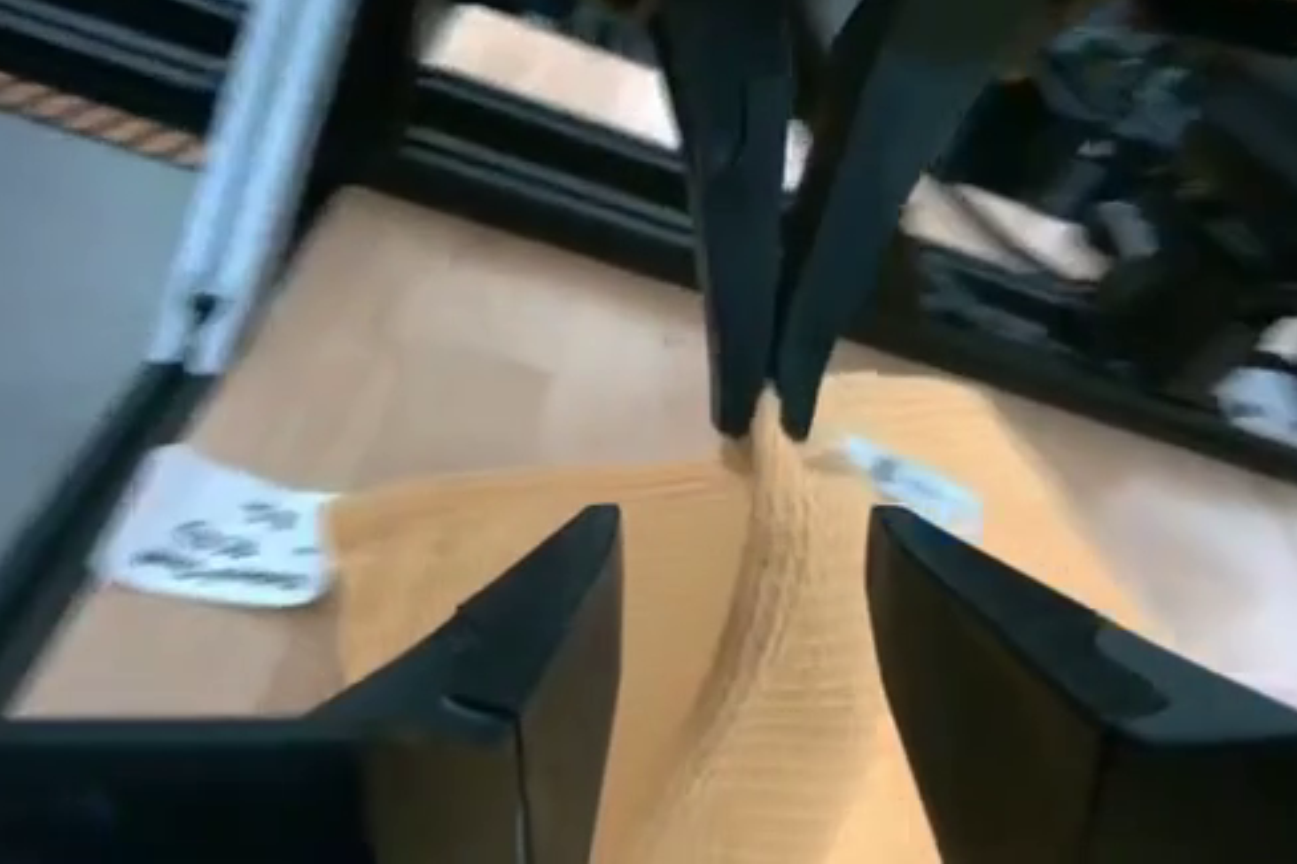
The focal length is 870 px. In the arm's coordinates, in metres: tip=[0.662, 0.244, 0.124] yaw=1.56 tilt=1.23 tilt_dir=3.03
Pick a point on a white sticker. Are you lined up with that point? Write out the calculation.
White sticker: at (213, 533)
Where the gripper would land, going straight down: below the picture
Offset right in the picture ≈ -0.097 m
Offset up in the picture ≈ 0.066 m
Picture right, in the arm's axes = (cos(yaw), sin(yaw)) = (cos(1.56), sin(1.56)) = (0.011, 1.000)
Picture up, in the arm's axes = (-sin(yaw), cos(yaw)) = (-1.000, 0.011)
Move = offset right × picture right + offset up × picture up = -0.097 × (0.011, 1.000) + 0.066 × (-1.000, 0.011) = (-0.067, -0.096) m
New position = tip + move = (0.662, 0.244) + (-0.067, -0.096) = (0.595, 0.148) m
Length of the move = √((-0.067)² + (-0.096)²) = 0.117 m
Lined up (within 0.02 m)? 0.117 ≥ 0.02, so no
